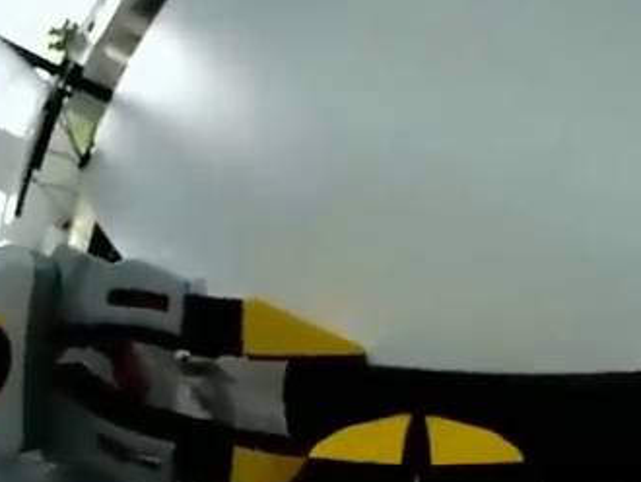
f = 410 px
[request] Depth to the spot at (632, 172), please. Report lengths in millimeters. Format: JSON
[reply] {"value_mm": 108}
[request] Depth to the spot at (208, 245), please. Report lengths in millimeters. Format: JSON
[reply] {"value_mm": 266}
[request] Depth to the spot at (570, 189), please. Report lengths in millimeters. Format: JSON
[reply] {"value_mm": 123}
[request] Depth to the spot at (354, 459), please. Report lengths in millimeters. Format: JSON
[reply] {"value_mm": 87}
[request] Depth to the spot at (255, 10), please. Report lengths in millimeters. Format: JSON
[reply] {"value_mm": 342}
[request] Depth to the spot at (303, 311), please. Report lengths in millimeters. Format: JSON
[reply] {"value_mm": 193}
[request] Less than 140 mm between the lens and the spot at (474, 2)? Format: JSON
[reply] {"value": false}
